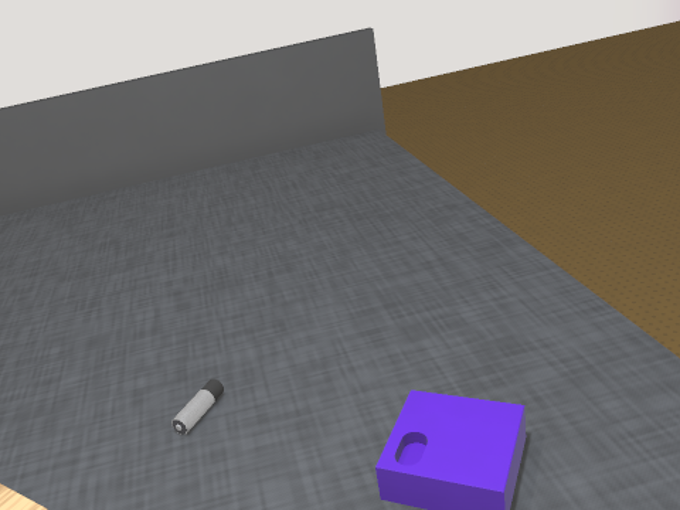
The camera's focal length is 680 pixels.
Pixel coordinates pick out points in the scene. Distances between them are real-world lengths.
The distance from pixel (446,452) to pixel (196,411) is 191 millimetres.
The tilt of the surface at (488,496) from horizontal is 89 degrees.
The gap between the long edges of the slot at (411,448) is 16 millimetres.
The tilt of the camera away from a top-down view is 64 degrees.
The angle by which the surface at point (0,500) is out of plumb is 90 degrees.
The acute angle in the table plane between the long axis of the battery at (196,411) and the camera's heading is 28 degrees.
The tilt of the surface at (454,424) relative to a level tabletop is 0 degrees.
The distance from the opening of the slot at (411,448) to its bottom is 9 millimetres.
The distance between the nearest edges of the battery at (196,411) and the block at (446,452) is 150 millimetres.
